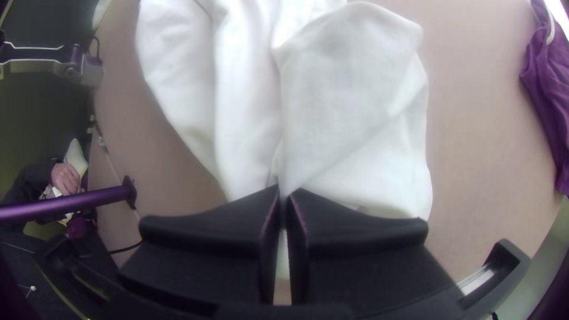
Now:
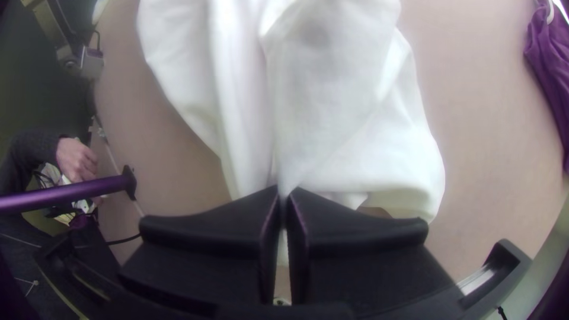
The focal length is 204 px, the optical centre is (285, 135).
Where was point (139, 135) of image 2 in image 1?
[139, 148]
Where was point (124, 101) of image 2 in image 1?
[124, 114]
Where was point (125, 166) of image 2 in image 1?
[126, 177]
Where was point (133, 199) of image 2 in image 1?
[133, 208]
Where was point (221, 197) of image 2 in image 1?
hidden
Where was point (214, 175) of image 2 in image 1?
[211, 192]
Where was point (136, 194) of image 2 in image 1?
[136, 204]
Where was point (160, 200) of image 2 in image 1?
[160, 211]
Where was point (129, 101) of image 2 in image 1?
[129, 115]
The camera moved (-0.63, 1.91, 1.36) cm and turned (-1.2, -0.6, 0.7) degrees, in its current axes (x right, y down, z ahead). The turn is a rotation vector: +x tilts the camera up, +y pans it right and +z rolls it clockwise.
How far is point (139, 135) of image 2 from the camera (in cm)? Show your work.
Same point in image 1: (139, 148)
Lens distortion: too large to triangulate
Estimated depth ~ 26.0 cm
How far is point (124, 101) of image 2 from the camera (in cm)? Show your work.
Same point in image 1: (124, 114)
Lens distortion: too large to triangulate
Estimated depth ~ 27.8 cm
